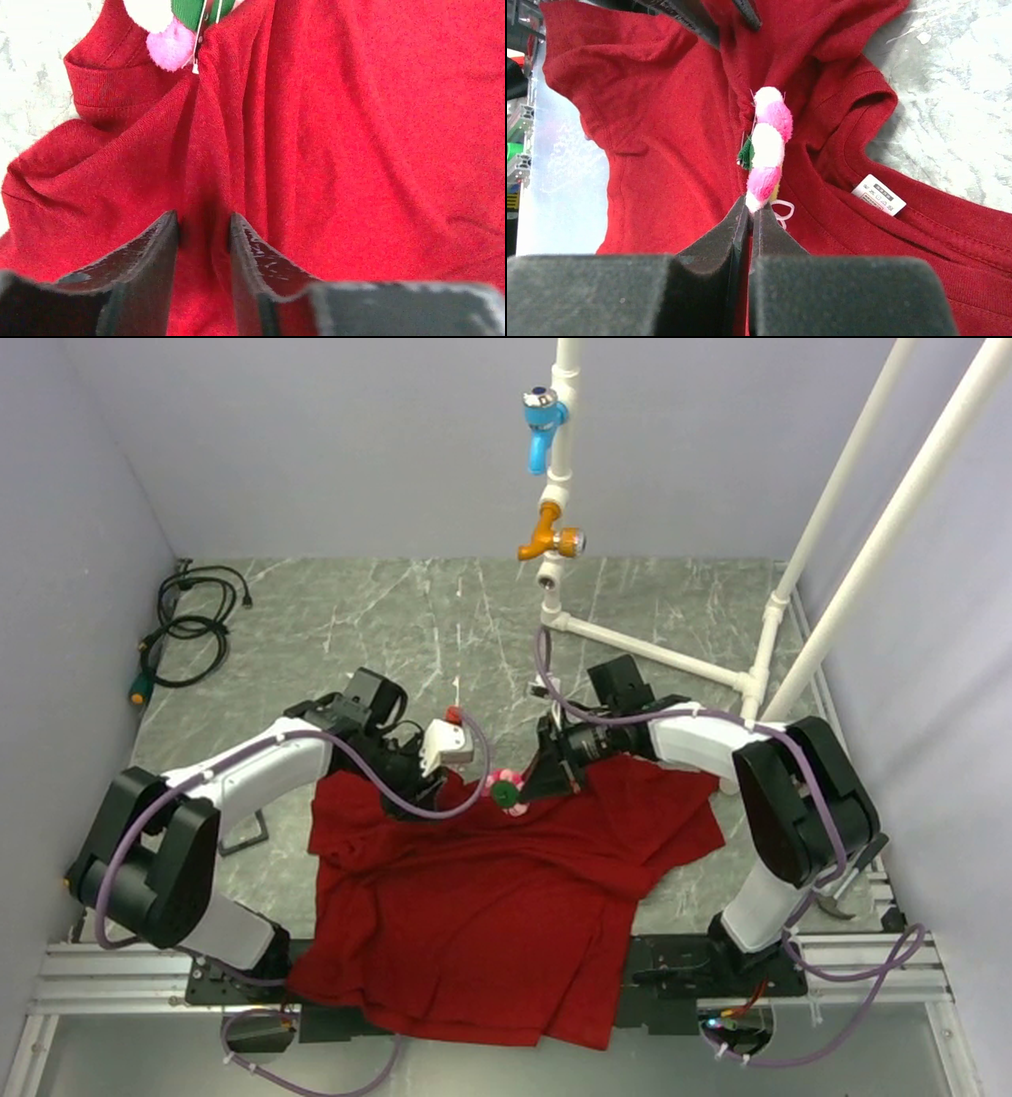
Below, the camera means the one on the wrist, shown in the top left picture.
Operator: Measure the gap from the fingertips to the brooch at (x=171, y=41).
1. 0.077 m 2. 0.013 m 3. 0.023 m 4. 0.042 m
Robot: 1.
